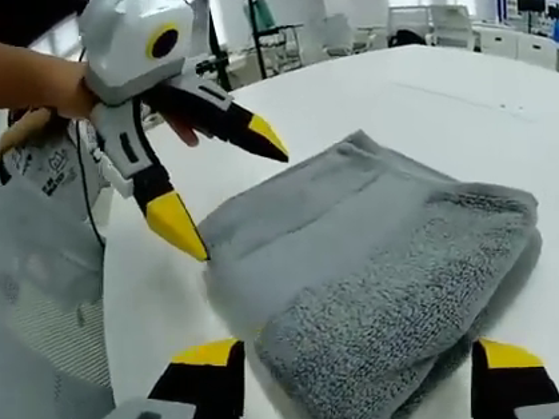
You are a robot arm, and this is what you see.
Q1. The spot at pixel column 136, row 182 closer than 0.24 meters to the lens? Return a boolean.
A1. true

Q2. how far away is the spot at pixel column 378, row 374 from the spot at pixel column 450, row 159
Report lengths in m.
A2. 0.248 meters

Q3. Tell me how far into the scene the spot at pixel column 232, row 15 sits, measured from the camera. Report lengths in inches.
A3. 152.0 inches

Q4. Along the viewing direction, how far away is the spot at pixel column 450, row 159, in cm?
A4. 25.6 centimeters

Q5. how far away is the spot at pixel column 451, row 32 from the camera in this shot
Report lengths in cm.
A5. 209.1 centimeters

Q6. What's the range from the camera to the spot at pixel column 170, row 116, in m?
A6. 0.228 meters

